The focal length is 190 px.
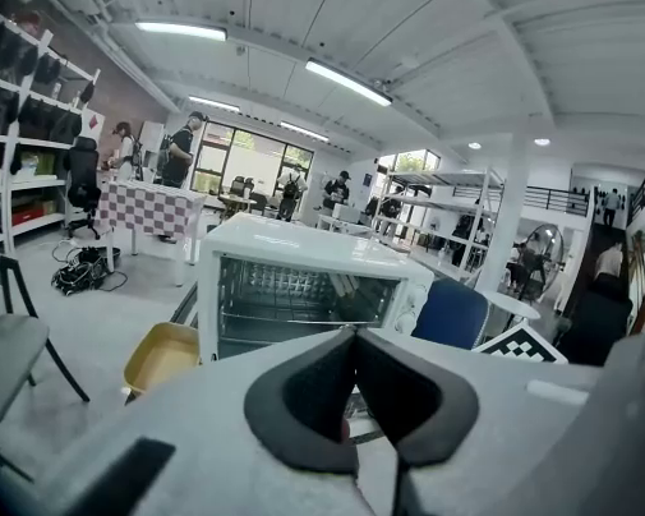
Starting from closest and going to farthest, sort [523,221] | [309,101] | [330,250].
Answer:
1. [330,250]
2. [309,101]
3. [523,221]

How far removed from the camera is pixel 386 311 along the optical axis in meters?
0.383

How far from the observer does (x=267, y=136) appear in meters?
4.380

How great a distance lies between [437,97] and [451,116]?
0.508 m

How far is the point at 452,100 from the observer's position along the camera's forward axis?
172.7 centimetres

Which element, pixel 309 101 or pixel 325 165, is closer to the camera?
pixel 309 101

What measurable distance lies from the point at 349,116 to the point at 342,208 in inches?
82.33

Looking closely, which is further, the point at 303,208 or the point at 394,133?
the point at 303,208

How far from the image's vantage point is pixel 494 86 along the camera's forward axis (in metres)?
1.118

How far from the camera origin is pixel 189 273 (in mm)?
1910

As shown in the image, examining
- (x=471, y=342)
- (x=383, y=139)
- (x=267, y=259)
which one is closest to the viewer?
(x=267, y=259)

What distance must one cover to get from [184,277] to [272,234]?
1977 millimetres

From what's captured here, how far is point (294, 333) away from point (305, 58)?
9.595 feet

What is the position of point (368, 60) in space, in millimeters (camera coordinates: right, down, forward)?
(469, -2417, 1603)

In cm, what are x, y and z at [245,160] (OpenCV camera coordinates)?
(-206.1, -246.6, 455.2)

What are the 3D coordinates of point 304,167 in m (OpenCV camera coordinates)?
(-0.527, -2.380, 4.817)

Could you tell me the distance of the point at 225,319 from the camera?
0.373 m

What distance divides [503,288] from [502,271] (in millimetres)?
2688

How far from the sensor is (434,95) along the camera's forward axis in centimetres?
179.1

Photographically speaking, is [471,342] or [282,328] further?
[471,342]

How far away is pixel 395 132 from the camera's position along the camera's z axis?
3375mm

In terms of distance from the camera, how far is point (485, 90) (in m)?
1.251

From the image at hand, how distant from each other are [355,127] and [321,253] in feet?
15.086
